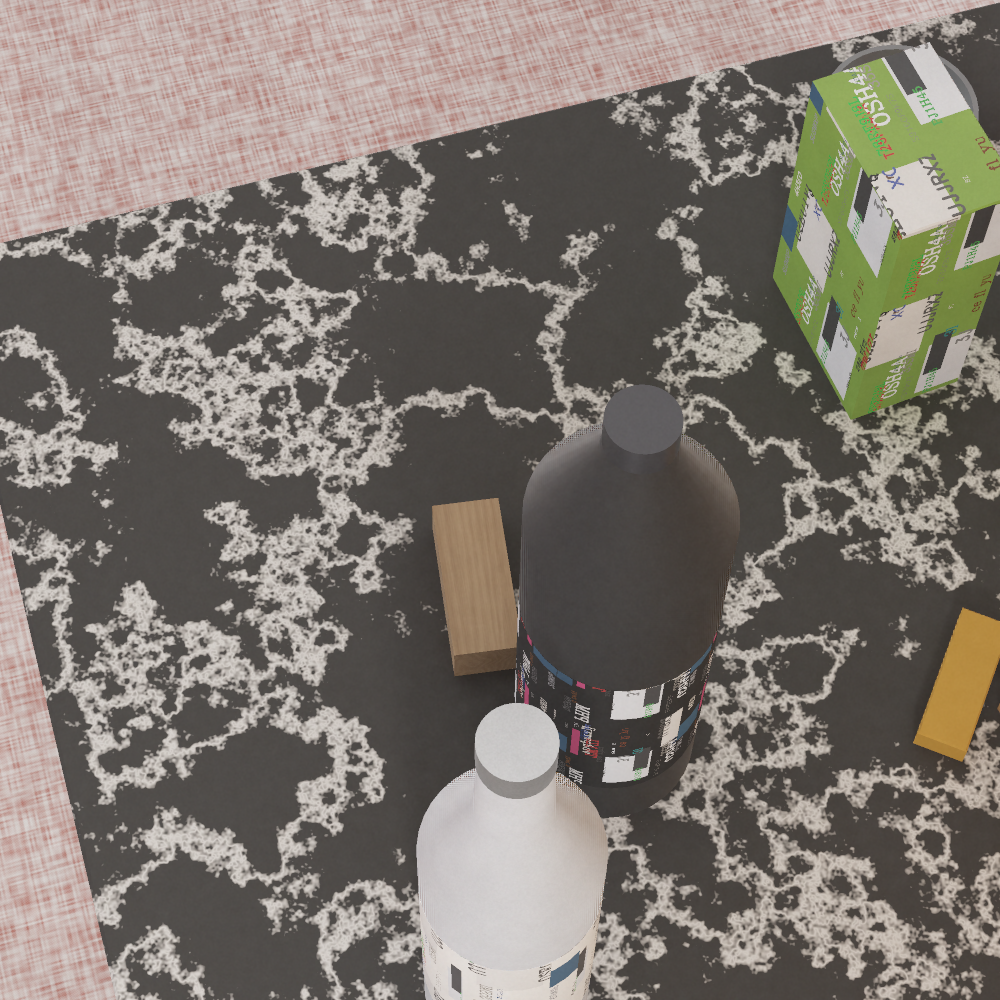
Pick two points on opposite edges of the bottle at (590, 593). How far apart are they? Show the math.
Physical size ≈ 8.5 cm
Edges: (520, 578), (719, 621)
Size in pixels = √((719 − 520)² + (621 − 578)²) = 204 px
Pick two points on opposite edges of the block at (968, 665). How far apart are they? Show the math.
Physical size ≈ 7.4 cm
Edges: (938, 752), (986, 617)
Size in pixels = √((986 − 938)² + (752 − 617)²) = 143 px
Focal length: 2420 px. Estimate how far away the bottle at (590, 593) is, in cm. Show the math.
Distance = focal length × physical size / size in pixels = 2420 × 8.5 / 204 = 100.8 cm
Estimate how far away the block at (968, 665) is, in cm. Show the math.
Distance = focal length × physical size / size in pixels = 2420 × 7.4 / 143 = 125.2 cm
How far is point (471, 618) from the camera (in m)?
1.181
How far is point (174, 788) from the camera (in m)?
1.166
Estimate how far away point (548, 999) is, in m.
1.022
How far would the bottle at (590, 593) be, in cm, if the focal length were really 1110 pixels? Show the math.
Distance = focal length × physical size / size in pixels = 1110 × 8.5 / 204 = 46.2 cm
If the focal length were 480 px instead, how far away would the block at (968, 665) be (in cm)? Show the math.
Distance = focal length × physical size / size in pixels = 480 × 7.4 / 143 = 24.8 cm
